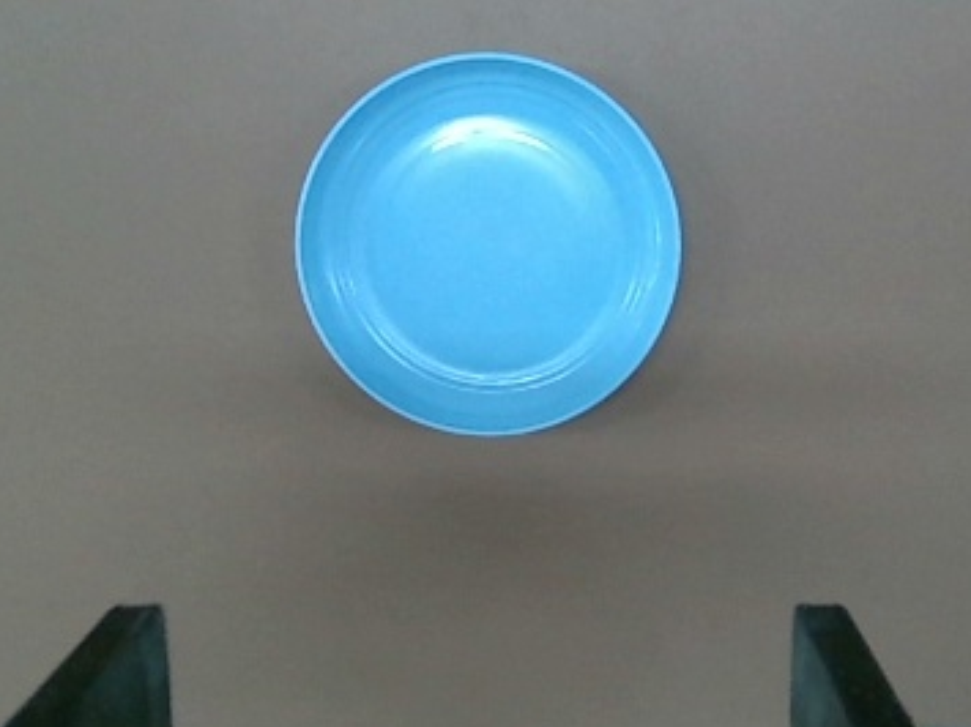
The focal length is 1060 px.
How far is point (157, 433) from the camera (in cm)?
58.1
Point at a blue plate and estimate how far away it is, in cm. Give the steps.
Location: (488, 247)
Opposite edges: (296, 244), (682, 244)
Span in the image = 682 - 296 = 386 px
Physical span ~ 19.8 cm
Distance = focal length * physical span / span in the image = 1060 * 19.8 / 386 = 54.4 cm
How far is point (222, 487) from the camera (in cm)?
58.3
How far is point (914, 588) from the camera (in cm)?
57.9
